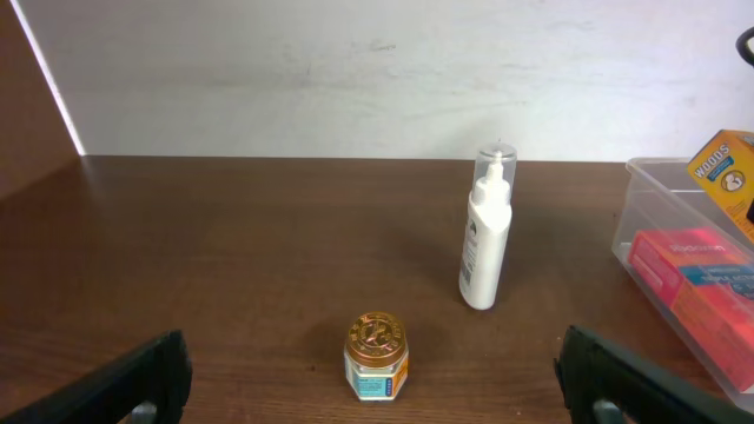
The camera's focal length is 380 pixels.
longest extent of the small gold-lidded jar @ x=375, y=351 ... 5.9 centimeters
